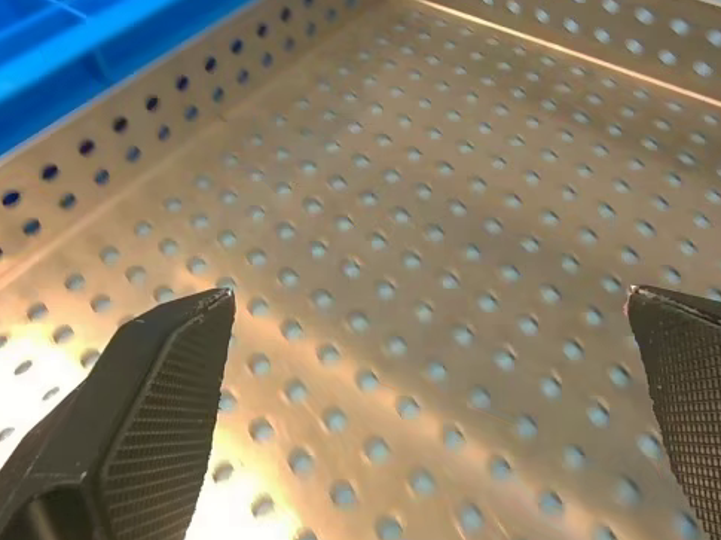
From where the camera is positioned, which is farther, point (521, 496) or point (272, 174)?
point (272, 174)

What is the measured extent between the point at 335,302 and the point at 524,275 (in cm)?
7.3

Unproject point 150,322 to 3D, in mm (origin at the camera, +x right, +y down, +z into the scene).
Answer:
(-28, 7, 80)

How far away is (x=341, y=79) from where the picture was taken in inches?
11.77

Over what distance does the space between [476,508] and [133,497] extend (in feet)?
0.435

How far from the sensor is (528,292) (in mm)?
219

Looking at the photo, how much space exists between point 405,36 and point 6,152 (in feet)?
0.676

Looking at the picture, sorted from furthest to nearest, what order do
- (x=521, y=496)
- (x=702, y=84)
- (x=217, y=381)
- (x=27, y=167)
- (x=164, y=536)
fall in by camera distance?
(x=702, y=84) > (x=27, y=167) > (x=521, y=496) > (x=217, y=381) > (x=164, y=536)

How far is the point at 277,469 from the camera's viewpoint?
183 millimetres

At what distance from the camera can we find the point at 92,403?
0.065m

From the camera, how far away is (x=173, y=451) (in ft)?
0.241

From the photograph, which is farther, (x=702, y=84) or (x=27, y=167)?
(x=702, y=84)

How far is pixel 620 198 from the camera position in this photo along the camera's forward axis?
245 mm

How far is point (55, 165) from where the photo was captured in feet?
0.745

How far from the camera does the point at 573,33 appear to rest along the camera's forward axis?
11.74 inches

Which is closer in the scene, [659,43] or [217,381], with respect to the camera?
[217,381]

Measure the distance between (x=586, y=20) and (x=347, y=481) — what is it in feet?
0.822

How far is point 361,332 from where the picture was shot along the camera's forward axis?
0.694ft

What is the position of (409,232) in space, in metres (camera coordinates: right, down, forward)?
(0.020, -0.015, 0.239)

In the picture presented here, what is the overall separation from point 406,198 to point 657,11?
152mm

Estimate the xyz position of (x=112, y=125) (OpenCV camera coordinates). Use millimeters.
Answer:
(-102, -60, 238)

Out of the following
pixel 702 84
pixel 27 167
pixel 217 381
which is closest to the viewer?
pixel 217 381

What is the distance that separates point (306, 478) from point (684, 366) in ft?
0.409
